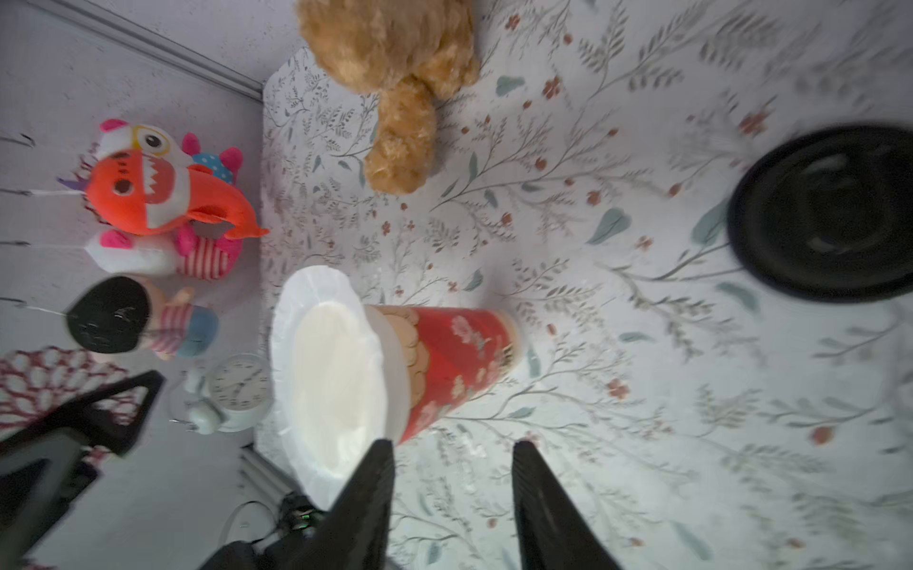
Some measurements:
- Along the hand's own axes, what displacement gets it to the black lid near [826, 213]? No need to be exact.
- Right 20 cm, up 4 cm, forward 11 cm
